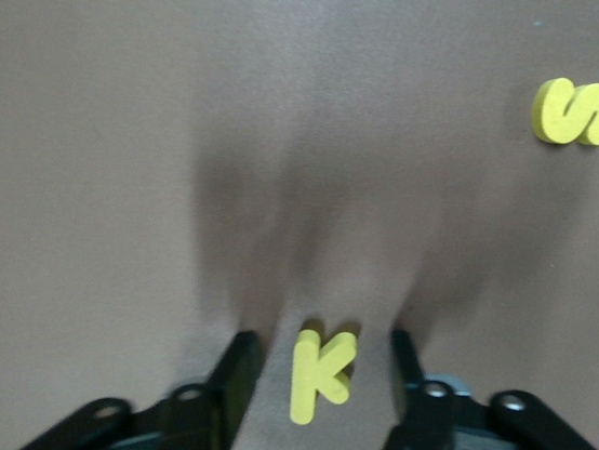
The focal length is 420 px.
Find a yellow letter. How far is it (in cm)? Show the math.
Location: (318, 368)
Edge pixels: (292, 376), (348, 380)
Span in pixels = sqrt((348 - 292)**2 + (380 - 376)**2) = 56 px
True span ~ 2.0 cm
Distance from the camera = focal length * true span / span in pixels = 420 * 2.0 / 56 = 15.0 cm
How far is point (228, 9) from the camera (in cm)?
13.0
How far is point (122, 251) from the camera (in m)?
0.14
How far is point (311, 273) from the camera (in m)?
0.15
